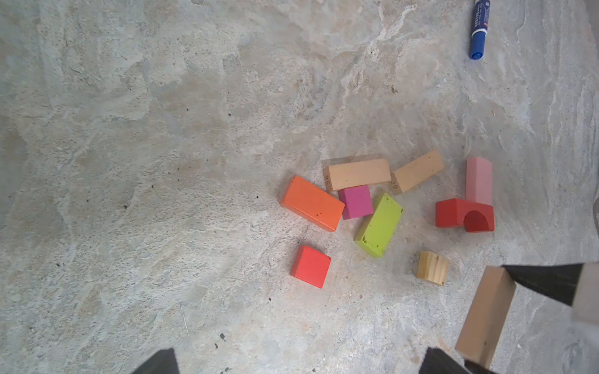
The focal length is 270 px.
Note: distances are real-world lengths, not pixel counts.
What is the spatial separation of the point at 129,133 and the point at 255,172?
0.363 feet

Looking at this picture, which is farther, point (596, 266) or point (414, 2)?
point (414, 2)

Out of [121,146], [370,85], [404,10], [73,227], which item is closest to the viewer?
[73,227]

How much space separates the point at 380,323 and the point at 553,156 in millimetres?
404

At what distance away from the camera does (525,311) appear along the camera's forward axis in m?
0.351

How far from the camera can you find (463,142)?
371mm

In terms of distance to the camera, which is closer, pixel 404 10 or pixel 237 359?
pixel 237 359

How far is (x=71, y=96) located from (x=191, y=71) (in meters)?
0.097

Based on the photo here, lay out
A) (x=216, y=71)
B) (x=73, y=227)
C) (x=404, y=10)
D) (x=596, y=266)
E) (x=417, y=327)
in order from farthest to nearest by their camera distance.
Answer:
(x=404, y=10) > (x=417, y=327) > (x=216, y=71) > (x=73, y=227) > (x=596, y=266)

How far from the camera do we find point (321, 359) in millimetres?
247

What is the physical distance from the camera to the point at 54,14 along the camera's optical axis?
23.2 cm

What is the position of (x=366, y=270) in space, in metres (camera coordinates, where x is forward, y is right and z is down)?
(0.282, 0.073, 0.086)

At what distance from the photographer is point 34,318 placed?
185 mm

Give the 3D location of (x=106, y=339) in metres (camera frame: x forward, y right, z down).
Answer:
(0.196, -0.149, 0.110)

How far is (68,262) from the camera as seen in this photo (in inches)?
7.81

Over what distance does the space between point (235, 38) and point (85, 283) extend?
0.810 ft

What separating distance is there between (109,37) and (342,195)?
251mm

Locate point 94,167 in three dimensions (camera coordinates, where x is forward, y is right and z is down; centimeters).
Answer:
(21.8, -16.7, -1.4)

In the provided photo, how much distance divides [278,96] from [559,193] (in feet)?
1.537

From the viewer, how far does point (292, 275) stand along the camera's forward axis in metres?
0.246

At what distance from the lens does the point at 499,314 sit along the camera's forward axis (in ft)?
0.674

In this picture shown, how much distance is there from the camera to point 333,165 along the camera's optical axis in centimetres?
27.9
